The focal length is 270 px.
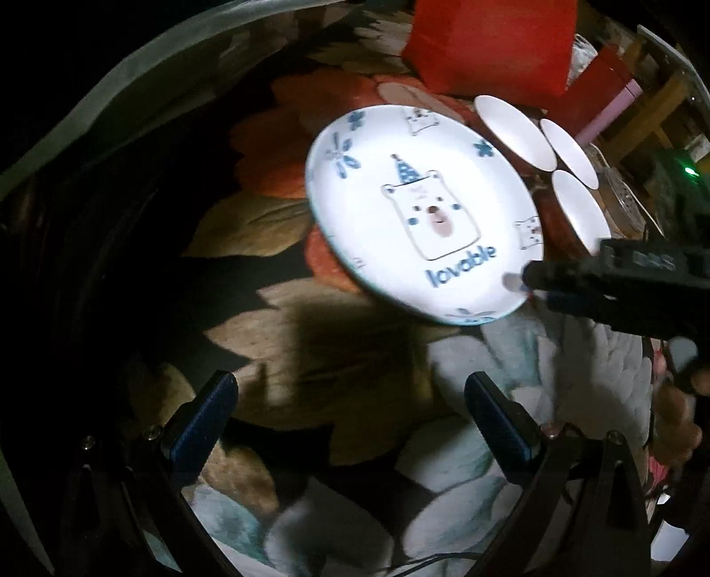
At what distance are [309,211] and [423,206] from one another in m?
0.086

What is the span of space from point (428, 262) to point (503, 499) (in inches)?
8.10

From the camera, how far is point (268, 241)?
0.175 m

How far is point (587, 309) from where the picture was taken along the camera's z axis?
0.149 metres

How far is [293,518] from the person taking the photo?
0.420 feet

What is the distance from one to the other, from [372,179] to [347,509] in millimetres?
233

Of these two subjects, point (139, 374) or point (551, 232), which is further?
point (551, 232)

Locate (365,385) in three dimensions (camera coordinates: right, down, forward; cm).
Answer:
(0.7, 5.5, 16.2)

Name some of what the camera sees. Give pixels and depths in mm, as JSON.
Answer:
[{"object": "flowered tabletop", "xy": [364, 382], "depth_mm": 163}, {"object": "bear plate", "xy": [426, 213], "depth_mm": 195}]

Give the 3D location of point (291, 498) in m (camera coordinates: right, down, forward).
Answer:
(-0.039, 0.125, 0.133)

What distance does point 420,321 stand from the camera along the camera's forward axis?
18.0 centimetres

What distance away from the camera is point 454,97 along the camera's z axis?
0.909 ft

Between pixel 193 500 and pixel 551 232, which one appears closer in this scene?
pixel 193 500

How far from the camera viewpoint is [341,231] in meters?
0.171

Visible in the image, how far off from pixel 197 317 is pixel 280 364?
61mm

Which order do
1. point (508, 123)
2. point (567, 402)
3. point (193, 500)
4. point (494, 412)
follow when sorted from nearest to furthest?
1. point (494, 412)
2. point (193, 500)
3. point (567, 402)
4. point (508, 123)

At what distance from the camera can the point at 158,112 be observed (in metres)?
0.173

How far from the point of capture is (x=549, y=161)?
212 millimetres
